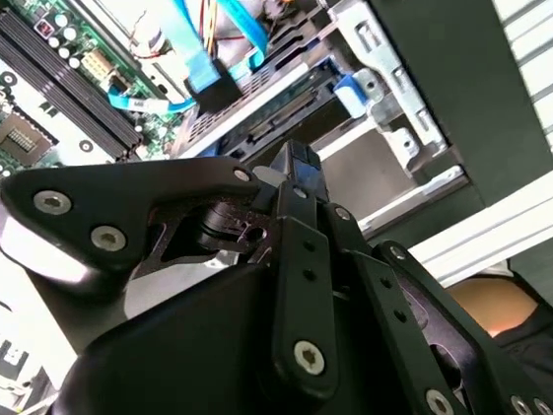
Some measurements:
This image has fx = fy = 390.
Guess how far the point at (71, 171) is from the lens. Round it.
0.08 m
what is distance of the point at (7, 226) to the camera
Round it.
0.07 m
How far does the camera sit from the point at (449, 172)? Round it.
0.18 m
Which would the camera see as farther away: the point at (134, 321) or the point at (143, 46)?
the point at (143, 46)
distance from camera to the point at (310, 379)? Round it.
0.06 m
